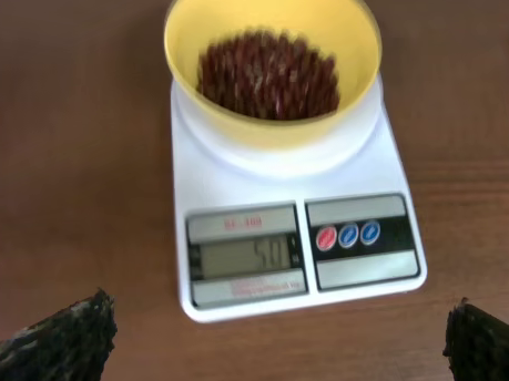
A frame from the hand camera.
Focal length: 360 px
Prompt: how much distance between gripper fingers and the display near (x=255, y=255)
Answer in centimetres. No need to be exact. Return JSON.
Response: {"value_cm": 12}

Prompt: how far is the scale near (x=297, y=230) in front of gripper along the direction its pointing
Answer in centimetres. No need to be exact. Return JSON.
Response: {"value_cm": 12}

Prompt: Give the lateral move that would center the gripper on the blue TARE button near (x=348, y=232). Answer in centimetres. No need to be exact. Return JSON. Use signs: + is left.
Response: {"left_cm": -4}

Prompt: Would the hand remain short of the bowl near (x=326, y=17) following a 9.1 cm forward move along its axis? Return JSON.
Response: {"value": true}

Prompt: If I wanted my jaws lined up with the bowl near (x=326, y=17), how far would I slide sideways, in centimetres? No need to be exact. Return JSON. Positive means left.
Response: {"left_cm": -3}

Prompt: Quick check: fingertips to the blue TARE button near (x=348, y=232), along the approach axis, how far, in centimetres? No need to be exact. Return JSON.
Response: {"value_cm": 12}

